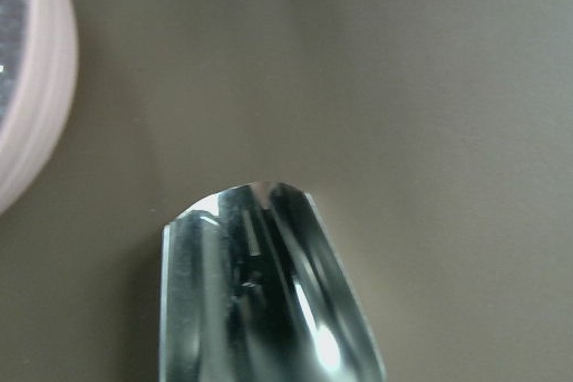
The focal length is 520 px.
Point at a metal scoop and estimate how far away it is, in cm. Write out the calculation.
Location: (271, 372)
Opposite edges: (161, 320), (363, 320)
Size in the image = 363 - 161 = 202 px
Real size ≈ 9.6 cm
Distance = focal length × real size / size in the image = 520 × 9.6 / 202 = 24.7 cm
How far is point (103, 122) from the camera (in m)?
0.27
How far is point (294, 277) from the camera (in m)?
0.25
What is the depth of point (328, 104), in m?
0.27
